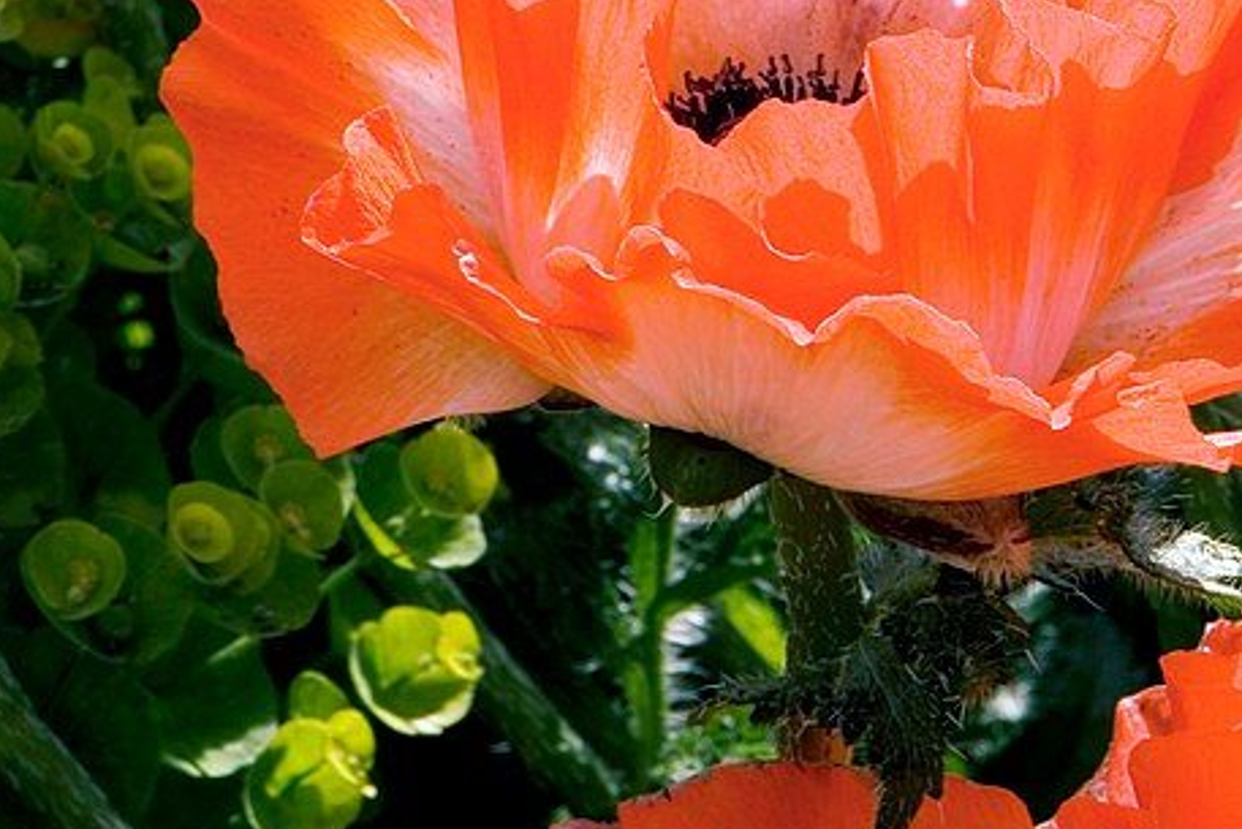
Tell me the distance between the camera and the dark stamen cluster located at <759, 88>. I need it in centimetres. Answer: approx. 54.9 centimeters
